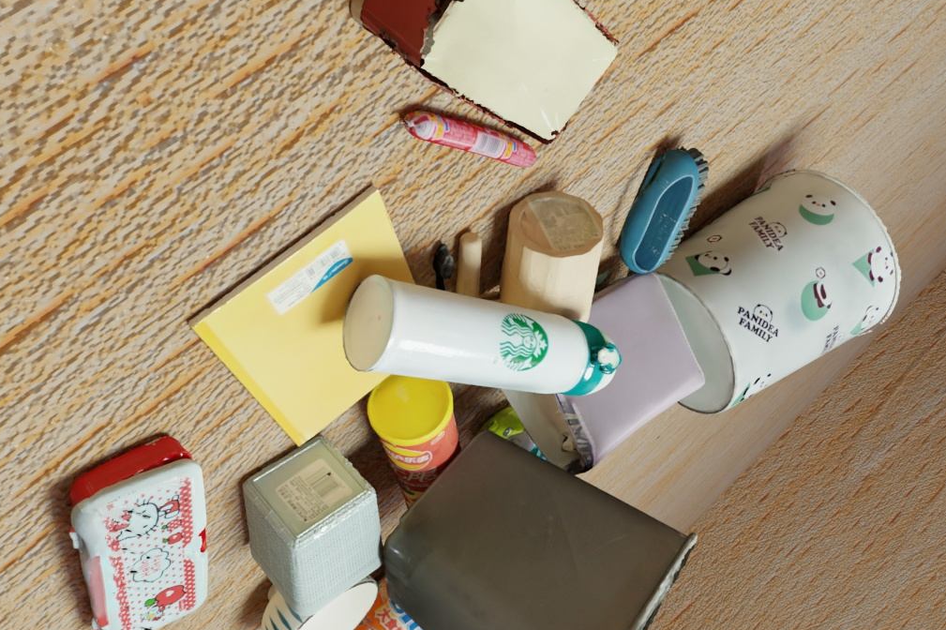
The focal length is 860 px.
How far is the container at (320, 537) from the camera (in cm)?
71.3
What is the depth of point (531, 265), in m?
0.68
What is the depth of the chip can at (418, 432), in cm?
80.5
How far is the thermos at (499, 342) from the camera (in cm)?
65.1
